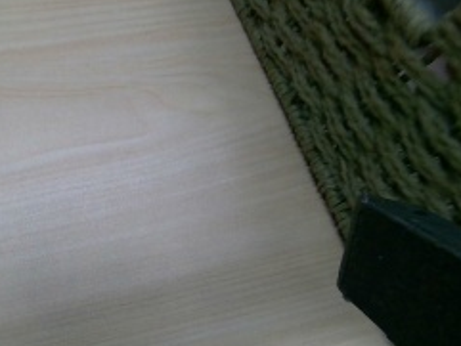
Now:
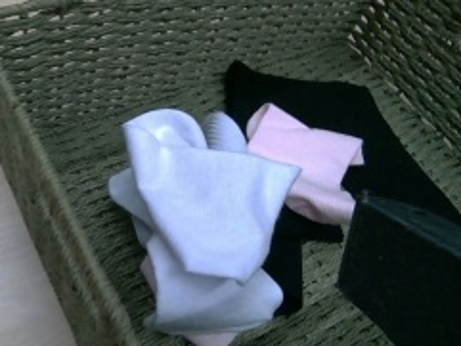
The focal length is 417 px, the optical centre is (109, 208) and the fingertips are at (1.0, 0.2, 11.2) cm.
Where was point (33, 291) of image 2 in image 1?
[238, 74]
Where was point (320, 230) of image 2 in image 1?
out of view
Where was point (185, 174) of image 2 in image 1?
out of view
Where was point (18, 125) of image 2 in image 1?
out of view
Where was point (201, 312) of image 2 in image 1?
out of view
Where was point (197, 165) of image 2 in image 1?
out of view
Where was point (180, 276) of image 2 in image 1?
out of view
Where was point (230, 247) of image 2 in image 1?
out of view
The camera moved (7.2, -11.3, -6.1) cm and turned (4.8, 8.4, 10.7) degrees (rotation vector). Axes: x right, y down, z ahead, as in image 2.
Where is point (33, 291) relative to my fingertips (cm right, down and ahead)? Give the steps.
Match in image 1: (238, 74)
Lens distortion: small
With the camera's turn undone = (238, 74) rotated by (-4.8, -8.4, -10.7) degrees = (149, 100)
Disparity in y = 100 − 291 = -191 px
Pixels from centre = 100 − 208 = -108 px
Depth = (focal length × move down − pixels from centre × move ahead) / disparity = (417 × (-11.3) − (-108) × (-6.1)) / (-191) = (-4712.1 − 658.8) / (-191) = -5370.9 / (-191) = 28.1 cm
Right of the camera = (x − centre x) × depth / focal length = (33 − 109) × 28.1 / 417 = -5.1 cm
Down from the camera = (y − centre y) × depth / focal length = (291 − 208) × 28.1 / 417 = 5.6 cm
Offset = (right, down, depth) − fingertips = (-5.1, 5.6, 28.1) − (1.0, 0.2, 11.2) = (-6.1, 5.4, 16.9) cm
Is that point where the fingertips would close? no
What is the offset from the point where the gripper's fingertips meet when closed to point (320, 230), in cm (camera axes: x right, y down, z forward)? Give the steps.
Match in image 1: out of view, so can't triangulate
Depth by eye ≈ 30.6 cm
Right of the camera = (x − centre x) × depth / focal length = (320 − 109) × 30.6 / 417 = 15.5 cm
Down from the camera = (y − centre y) × depth / focal length = (230 − 208) × 30.6 / 417 = 1.6 cm
Offset = (right, down, depth) − fingertips = (15.5, 1.6, 30.6) − (1.0, 0.2, 11.2) = (14.5, 1.4, 19.4) cm
Is that point where the fingertips would close? no
